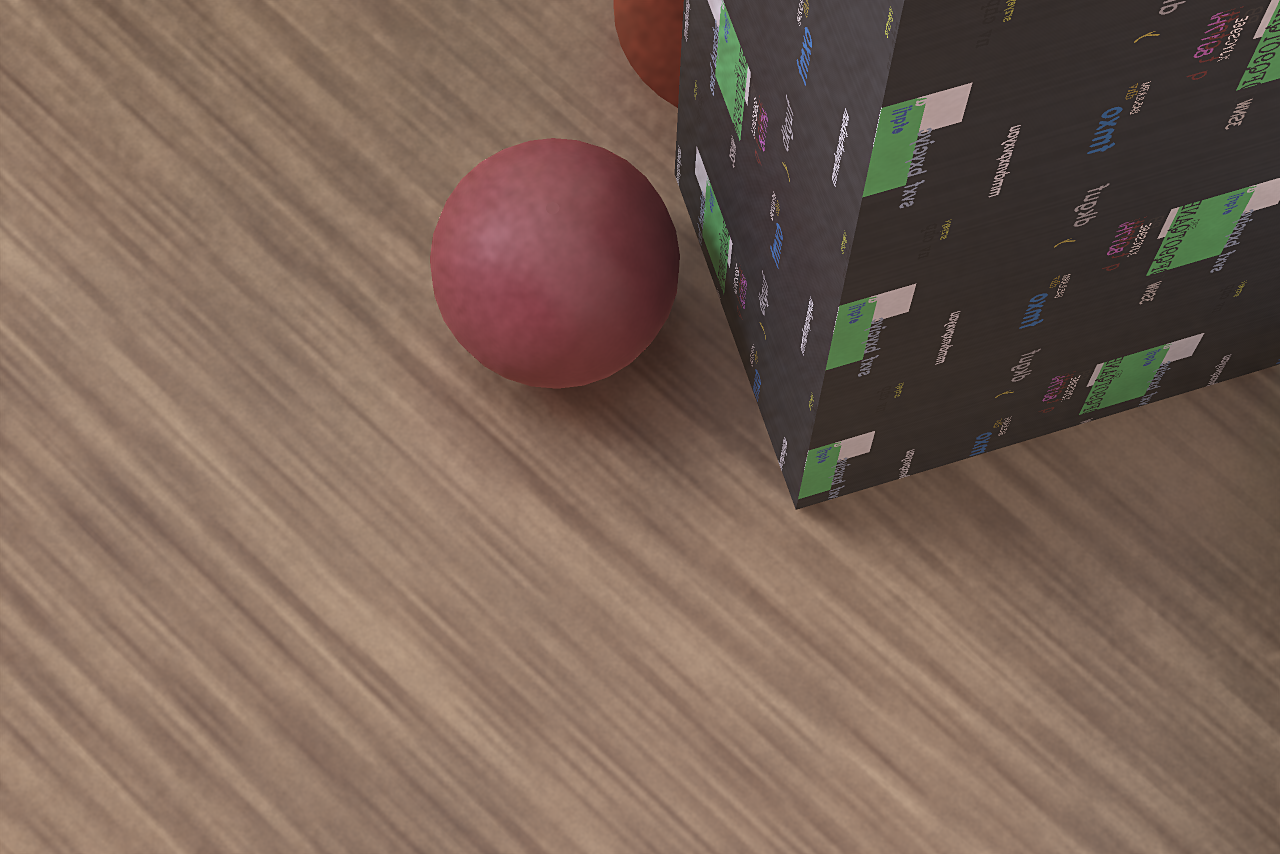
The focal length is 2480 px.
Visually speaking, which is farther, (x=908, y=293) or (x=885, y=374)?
(x=885, y=374)

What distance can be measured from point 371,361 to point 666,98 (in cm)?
6.9

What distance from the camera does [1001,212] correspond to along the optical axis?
1.030 ft

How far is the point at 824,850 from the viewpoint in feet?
1.256

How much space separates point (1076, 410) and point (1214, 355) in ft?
0.077

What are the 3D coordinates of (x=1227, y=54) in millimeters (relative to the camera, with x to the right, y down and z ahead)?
(69, -44, 291)

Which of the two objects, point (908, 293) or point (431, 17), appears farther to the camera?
point (431, 17)

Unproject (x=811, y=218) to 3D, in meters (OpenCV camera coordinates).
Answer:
(0.023, -0.027, 0.327)

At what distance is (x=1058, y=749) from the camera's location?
38.9 centimetres

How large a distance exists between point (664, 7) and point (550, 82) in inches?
1.41

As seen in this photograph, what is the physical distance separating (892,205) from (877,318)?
0.117 feet

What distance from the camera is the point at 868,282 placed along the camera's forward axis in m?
0.322

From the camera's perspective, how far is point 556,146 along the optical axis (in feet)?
1.270

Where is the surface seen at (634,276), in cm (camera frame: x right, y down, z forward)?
(-0.1, -2.3, 38.1)

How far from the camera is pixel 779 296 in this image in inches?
14.33

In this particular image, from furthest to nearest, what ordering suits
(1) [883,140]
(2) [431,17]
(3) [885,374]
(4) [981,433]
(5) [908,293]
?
1. (2) [431,17]
2. (4) [981,433]
3. (3) [885,374]
4. (5) [908,293]
5. (1) [883,140]

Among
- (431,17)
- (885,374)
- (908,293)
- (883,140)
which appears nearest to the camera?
(883,140)

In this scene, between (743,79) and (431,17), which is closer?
(743,79)

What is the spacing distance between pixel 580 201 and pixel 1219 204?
0.098m

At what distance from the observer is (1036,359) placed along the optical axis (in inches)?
14.60

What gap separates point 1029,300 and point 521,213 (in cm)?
8.0

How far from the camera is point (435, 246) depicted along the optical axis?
0.389 metres

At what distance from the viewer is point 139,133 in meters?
0.426
